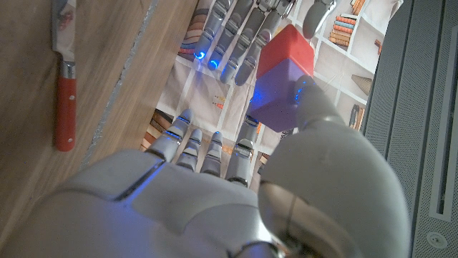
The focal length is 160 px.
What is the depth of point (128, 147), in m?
0.406
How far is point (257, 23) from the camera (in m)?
0.194
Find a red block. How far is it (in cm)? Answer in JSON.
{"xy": [288, 46], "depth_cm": 13.8}
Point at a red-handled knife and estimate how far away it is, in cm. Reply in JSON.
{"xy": [64, 107], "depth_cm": 17.0}
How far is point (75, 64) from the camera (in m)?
0.174
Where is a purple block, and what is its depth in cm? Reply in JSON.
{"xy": [274, 104], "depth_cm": 12.8}
